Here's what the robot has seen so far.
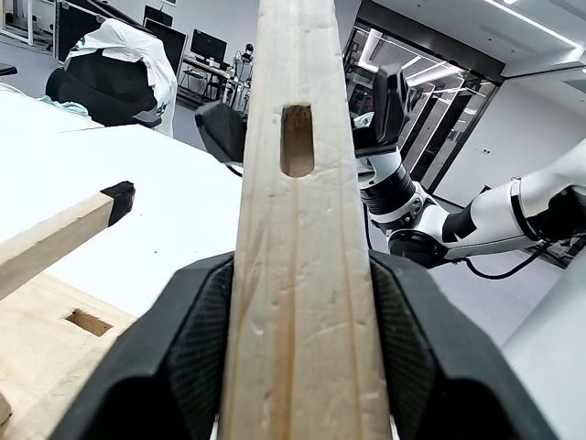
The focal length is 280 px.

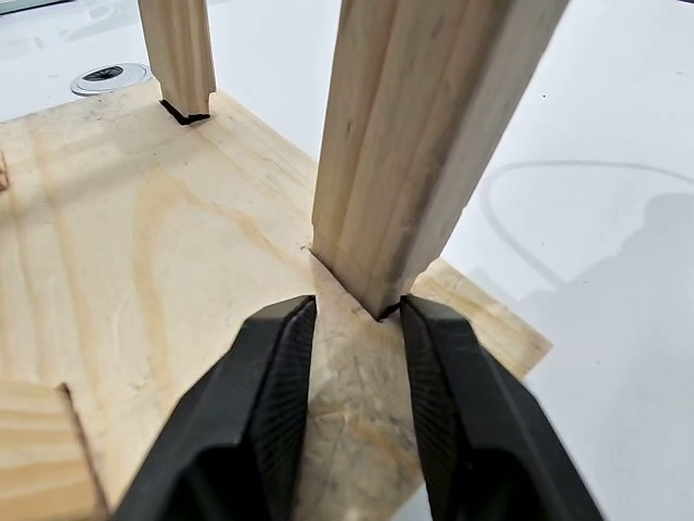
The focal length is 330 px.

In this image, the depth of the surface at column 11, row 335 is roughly 10 cm.
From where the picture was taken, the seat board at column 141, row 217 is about 13 cm away.
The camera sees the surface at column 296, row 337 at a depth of 8 cm.
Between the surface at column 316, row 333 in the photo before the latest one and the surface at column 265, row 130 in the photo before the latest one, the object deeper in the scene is the surface at column 265, row 130 in the photo before the latest one.
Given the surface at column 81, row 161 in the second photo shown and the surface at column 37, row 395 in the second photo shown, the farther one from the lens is the surface at column 81, row 161 in the second photo shown.
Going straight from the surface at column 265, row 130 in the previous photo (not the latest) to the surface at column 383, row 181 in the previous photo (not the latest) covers 24 cm.
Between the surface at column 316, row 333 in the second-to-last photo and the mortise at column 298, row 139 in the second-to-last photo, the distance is 7 cm.
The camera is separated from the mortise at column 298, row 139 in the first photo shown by 10 cm.
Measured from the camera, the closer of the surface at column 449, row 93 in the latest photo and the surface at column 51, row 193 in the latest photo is the surface at column 449, row 93 in the latest photo.
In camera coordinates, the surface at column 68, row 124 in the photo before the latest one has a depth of 62 cm.
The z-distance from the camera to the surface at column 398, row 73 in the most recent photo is 7 cm.
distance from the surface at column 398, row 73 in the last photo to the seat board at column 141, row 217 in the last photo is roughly 12 cm
